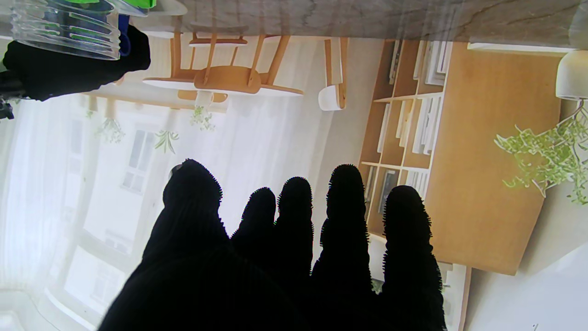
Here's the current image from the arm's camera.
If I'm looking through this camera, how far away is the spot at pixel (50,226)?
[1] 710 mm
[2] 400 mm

1

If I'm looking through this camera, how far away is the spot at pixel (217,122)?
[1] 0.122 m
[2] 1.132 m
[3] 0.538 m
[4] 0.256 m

3

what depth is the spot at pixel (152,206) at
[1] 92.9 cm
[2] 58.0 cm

2

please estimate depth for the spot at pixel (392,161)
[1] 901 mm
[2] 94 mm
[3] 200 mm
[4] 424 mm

4

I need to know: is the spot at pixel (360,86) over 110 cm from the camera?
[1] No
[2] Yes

1

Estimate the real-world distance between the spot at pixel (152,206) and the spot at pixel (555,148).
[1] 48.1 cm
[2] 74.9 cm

2

